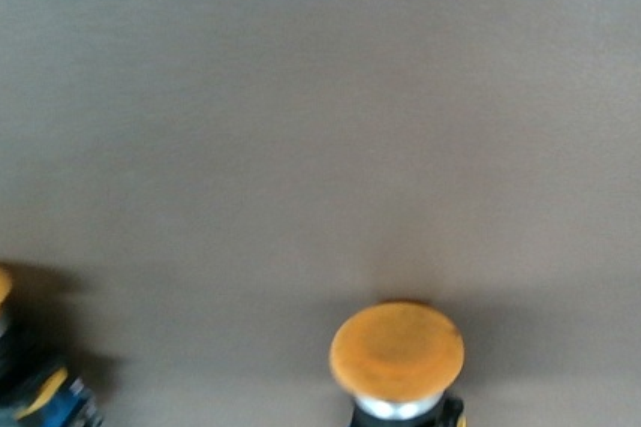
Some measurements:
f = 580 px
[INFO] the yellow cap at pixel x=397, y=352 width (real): 3.8 centimeters.
